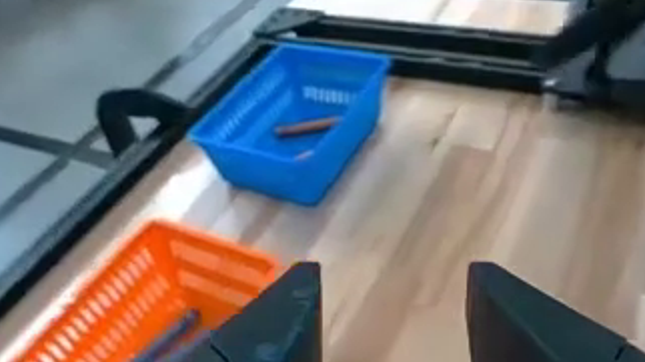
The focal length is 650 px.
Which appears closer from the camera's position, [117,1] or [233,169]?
[233,169]

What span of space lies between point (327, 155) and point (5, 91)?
8.535 ft

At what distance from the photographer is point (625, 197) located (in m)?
0.469

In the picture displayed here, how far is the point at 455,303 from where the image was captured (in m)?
0.422

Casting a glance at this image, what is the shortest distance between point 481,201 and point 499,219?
0.079ft

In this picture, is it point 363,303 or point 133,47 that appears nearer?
point 363,303

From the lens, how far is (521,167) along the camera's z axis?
0.514 metres

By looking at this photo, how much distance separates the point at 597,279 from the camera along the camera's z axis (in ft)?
1.367

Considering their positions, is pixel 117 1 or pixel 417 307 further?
pixel 117 1

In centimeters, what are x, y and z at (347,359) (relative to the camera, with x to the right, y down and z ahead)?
(1.6, 11.1, 40.4)

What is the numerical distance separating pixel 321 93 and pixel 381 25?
0.140m

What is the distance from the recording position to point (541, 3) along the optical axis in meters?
0.707

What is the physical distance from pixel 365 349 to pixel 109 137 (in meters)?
0.376

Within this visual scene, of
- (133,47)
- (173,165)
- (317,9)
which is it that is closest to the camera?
(173,165)

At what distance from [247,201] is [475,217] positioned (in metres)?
0.185

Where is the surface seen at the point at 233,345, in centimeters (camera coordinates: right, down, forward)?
(-1.0, 1.9, 7.4)

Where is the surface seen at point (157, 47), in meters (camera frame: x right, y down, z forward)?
(-0.708, -0.576, 2.810)

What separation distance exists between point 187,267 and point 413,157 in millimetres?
211

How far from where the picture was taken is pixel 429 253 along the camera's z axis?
1.510 feet

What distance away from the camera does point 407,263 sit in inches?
17.94

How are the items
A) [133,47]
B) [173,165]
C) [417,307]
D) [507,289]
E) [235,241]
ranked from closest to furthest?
[507,289]
[417,307]
[235,241]
[173,165]
[133,47]

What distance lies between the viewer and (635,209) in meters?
0.457

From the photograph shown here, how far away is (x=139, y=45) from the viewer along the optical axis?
2.856 meters
